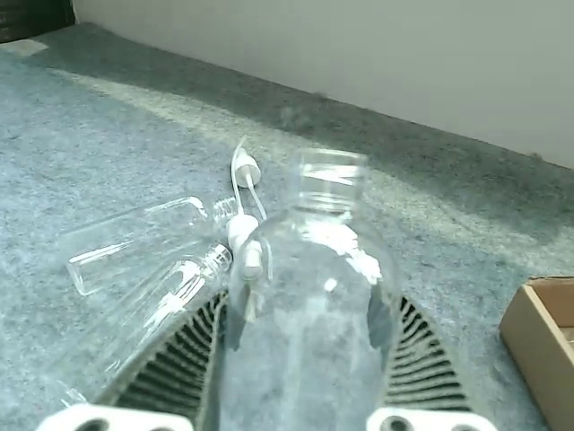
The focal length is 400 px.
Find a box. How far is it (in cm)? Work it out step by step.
Location: (547, 332)
Edges: (536, 277), (536, 403)
Span in the image = 403 − 277 = 126 px
Actual span ≈ 6.6 cm
Distance from the camera = focal length × actual span / span in the image = 400 × 6.6 / 126 = 21.0 cm
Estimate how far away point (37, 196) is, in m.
0.320
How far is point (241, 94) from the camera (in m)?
0.488
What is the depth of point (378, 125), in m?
0.445
